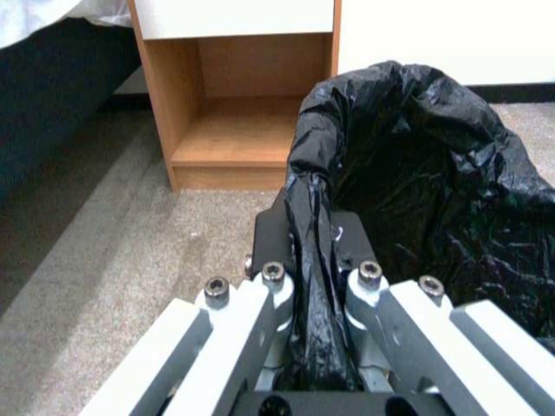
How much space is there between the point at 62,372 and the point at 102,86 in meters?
0.416

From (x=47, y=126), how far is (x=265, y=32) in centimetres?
38.9

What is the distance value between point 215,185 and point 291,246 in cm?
62.8

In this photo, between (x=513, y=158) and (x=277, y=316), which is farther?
(x=513, y=158)

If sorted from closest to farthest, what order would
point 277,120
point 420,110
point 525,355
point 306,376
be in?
point 525,355 → point 306,376 → point 420,110 → point 277,120

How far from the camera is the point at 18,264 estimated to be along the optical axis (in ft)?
1.908

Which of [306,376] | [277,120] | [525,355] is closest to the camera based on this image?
[525,355]

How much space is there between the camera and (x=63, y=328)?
19.15 inches

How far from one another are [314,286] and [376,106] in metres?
0.106

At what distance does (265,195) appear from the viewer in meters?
0.701

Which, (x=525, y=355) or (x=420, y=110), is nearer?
(x=525, y=355)

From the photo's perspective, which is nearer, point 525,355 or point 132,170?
point 525,355

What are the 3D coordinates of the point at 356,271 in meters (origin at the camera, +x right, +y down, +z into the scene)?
(0.028, 0.017, 0.097)

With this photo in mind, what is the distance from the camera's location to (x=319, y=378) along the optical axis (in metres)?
0.085

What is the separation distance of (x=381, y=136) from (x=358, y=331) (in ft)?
0.370

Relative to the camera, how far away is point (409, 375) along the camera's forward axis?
7.5cm

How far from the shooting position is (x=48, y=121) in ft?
1.508

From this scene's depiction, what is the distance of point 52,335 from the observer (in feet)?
1.567

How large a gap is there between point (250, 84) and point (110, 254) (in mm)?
549

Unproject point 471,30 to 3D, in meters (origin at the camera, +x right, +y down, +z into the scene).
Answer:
(0.593, -0.399, 0.844)

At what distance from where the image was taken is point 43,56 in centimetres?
44.2

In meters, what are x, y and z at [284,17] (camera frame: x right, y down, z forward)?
(0.016, -0.258, 0.511)

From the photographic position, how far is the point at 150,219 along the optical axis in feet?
2.157
